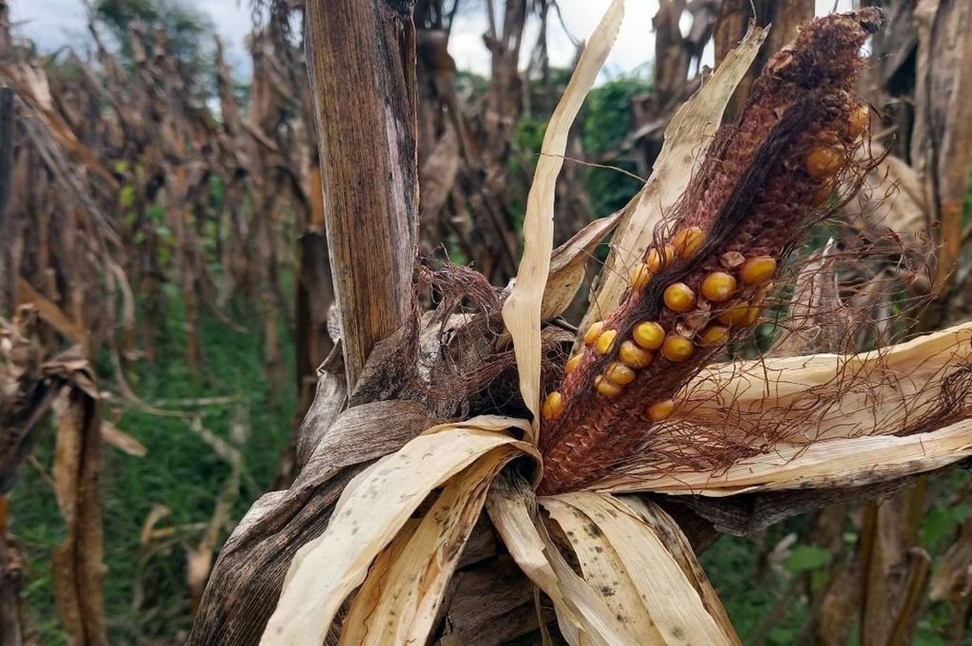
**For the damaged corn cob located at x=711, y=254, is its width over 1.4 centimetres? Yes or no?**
Yes

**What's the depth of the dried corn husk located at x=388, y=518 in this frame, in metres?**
0.260 metres

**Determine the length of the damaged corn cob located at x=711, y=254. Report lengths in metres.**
0.161 metres

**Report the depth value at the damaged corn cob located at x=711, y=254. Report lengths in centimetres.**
26.4 centimetres

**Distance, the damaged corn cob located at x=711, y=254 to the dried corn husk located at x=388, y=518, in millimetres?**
115 millimetres

